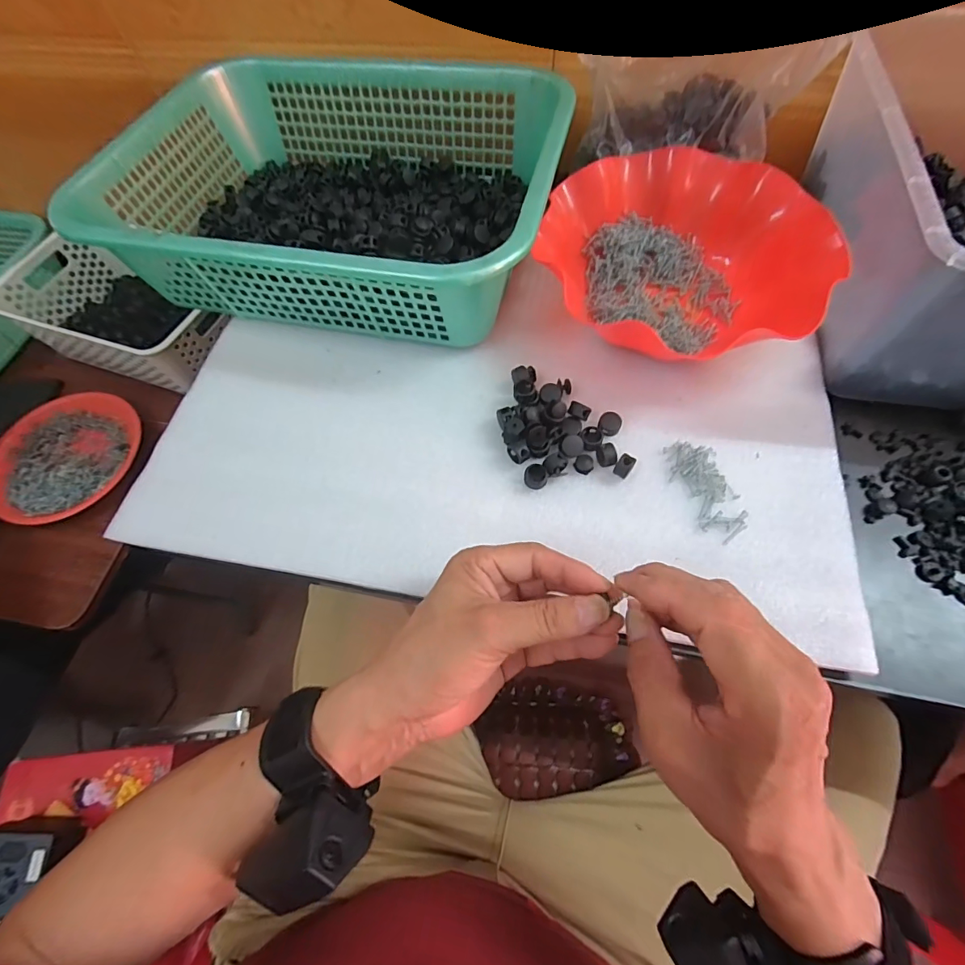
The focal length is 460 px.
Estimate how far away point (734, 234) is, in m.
0.36
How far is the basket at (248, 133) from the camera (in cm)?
41.8
